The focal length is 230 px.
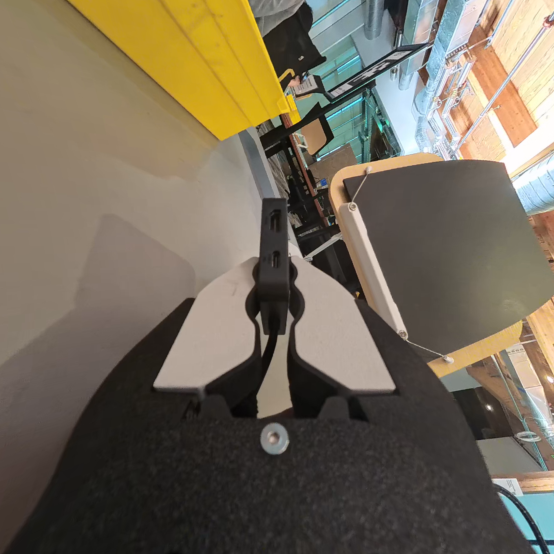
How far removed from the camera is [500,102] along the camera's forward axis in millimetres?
3174

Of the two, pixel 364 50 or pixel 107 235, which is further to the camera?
pixel 364 50

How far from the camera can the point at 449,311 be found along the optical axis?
0.340m

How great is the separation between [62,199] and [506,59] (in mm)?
5177

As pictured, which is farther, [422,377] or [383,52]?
[383,52]

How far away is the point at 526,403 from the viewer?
4.217 m

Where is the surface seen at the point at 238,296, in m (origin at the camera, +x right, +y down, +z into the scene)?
(-0.016, 0.008, 0.095)

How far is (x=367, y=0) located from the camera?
14.026ft

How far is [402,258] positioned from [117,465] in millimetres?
373

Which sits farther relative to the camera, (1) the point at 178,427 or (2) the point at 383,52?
(2) the point at 383,52

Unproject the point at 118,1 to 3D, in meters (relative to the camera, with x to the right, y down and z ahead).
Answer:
(-0.109, -0.188, 0.159)

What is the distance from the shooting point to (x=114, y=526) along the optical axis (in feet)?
0.125

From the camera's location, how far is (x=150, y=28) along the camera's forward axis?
0.178 metres

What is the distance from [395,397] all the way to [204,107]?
0.322 metres

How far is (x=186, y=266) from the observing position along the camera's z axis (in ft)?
0.553

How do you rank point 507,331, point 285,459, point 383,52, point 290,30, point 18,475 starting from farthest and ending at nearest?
point 383,52 → point 290,30 → point 507,331 → point 18,475 → point 285,459

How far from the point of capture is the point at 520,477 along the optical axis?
391.0cm

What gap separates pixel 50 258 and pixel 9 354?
3.8cm

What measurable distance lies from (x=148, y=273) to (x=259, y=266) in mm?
77

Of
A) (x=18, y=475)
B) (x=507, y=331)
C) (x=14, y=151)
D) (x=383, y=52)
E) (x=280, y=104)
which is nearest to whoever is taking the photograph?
(x=18, y=475)

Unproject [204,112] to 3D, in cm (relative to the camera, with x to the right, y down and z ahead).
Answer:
(-8.5, -19.0, 27.1)

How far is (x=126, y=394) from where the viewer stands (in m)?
0.060

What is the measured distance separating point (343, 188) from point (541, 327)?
18.686 ft
